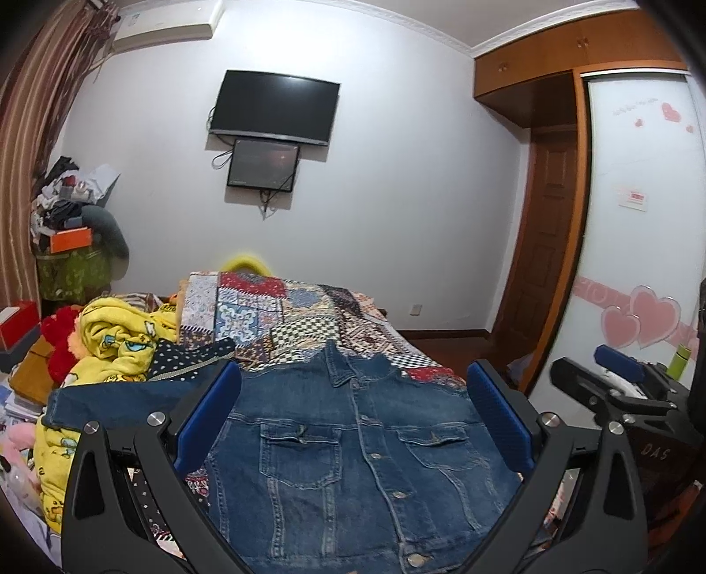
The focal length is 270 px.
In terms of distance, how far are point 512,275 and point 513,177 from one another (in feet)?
2.917

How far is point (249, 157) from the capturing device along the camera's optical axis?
133.4cm

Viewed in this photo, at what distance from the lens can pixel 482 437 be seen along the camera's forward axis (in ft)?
1.331

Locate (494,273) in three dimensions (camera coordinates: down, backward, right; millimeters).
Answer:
(-98, -2209, 1277)

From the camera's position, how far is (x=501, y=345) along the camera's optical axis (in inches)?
83.10

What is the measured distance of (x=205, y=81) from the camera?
1135 millimetres

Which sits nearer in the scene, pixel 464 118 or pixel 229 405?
pixel 229 405

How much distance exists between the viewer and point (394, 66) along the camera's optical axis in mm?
1425

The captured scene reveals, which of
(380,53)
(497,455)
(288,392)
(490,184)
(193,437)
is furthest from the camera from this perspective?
(490,184)

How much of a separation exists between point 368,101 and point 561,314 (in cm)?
169.5

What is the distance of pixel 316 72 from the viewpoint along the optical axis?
1.320 meters

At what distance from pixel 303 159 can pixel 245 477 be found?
1.602 m

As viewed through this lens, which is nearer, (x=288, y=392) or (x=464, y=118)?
(x=288, y=392)

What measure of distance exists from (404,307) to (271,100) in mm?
1710

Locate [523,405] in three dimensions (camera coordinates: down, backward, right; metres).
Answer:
(0.042, -0.074, 0.060)

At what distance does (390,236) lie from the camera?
1.820m

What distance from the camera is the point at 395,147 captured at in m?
1.626

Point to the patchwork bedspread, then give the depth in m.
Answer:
[283, 309], 0.854 m
